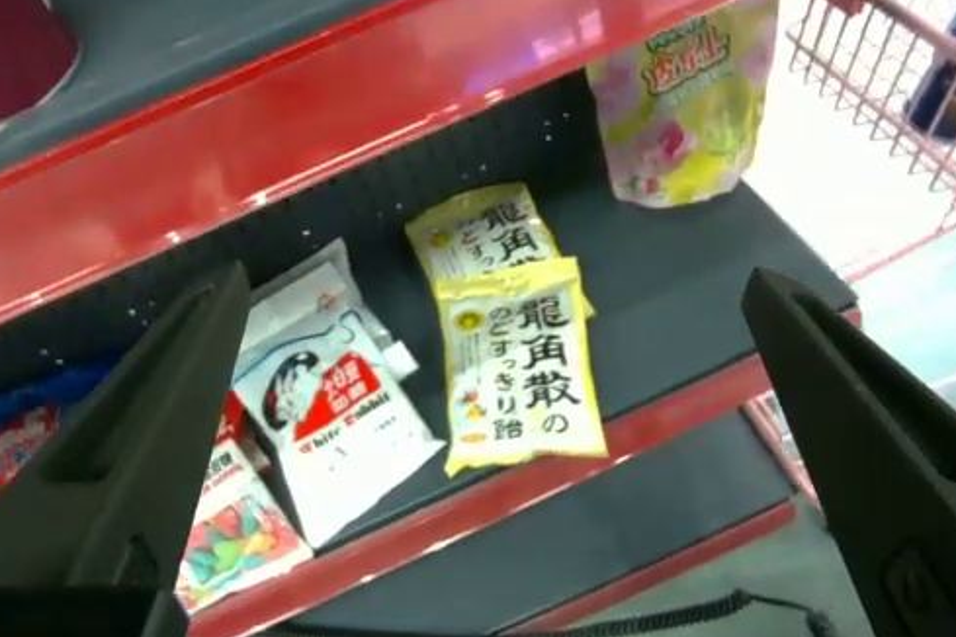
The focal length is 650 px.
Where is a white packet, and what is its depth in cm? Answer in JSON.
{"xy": [317, 389], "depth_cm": 56.9}
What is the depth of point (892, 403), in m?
0.09
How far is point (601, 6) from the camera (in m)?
0.20
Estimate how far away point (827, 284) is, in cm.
56.9
